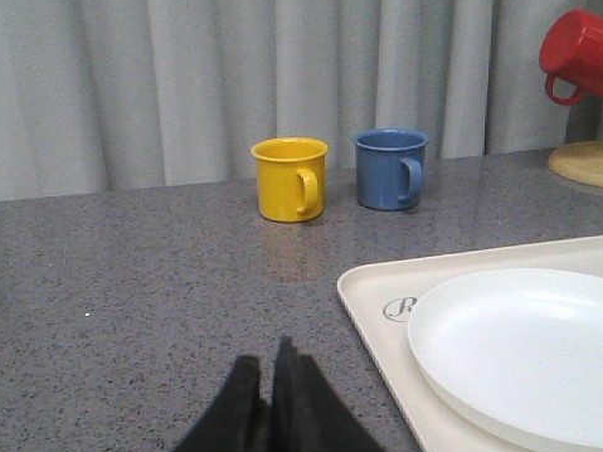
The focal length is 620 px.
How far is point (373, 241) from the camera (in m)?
0.569
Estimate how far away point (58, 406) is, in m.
0.374
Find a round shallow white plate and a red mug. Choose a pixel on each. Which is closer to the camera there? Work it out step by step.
Round shallow white plate: at (558, 361), depth ~ 38.7 cm
Red mug: at (588, 50), depth ~ 61.8 cm
Comparison: 38.7 < 61.8
Closer to the camera: round shallow white plate
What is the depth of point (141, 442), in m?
0.343
